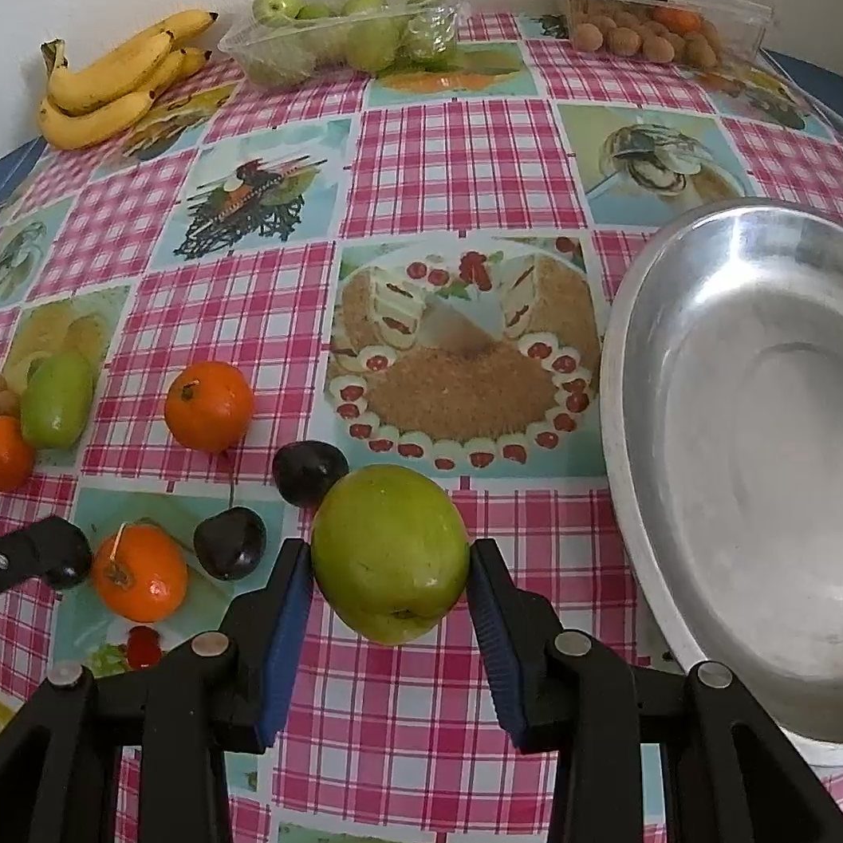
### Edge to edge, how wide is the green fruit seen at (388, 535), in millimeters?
Probably around 40mm.

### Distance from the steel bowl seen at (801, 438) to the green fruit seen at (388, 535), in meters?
My estimate is 0.176m.

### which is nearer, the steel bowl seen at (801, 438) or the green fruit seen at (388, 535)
The green fruit is in front.

